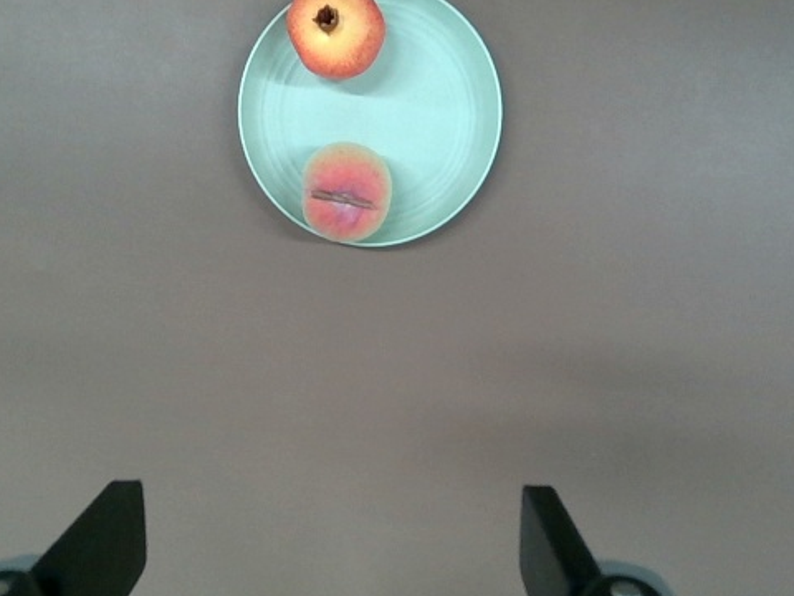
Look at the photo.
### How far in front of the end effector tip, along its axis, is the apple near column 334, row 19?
~33.9cm.

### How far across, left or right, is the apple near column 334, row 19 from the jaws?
Left 2.1cm.

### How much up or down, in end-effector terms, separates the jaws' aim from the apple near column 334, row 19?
Up 20.6cm.

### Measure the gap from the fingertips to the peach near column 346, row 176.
~37.6cm.

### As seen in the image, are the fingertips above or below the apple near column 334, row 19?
Below.

